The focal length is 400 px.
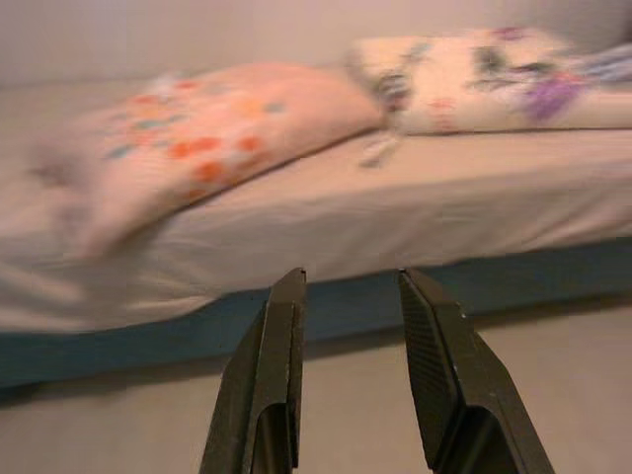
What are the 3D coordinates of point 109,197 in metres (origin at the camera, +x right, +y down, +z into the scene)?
(-0.306, -0.051, 0.591)

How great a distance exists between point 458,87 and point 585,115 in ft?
0.892

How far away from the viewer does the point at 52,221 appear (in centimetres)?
66.3

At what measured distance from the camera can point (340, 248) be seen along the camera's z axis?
734mm

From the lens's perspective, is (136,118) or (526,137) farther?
(526,137)

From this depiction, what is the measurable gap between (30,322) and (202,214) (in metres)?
0.393

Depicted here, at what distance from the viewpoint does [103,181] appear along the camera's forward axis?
60.3 cm

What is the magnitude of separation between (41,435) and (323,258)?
0.723m

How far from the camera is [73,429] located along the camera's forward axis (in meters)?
0.861

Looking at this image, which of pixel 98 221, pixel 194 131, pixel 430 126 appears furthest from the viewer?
pixel 430 126

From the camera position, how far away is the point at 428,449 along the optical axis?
0.081 meters

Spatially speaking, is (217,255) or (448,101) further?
(448,101)

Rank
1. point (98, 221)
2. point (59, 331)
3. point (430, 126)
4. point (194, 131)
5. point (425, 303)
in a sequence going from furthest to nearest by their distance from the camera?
point (430, 126) → point (59, 331) → point (194, 131) → point (98, 221) → point (425, 303)

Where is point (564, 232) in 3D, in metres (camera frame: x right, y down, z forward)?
(0.494, 0.000, 0.792)

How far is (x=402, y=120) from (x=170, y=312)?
62.3cm

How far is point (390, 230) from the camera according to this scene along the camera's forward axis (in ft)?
2.401

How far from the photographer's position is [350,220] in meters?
0.708

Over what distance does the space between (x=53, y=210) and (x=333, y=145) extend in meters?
0.537

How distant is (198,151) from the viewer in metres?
0.654

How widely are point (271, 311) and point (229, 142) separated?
0.633 metres

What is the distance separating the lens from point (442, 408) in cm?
7.4

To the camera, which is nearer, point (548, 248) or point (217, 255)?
point (217, 255)

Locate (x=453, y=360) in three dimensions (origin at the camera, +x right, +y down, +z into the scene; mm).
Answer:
(25, 24, 74)
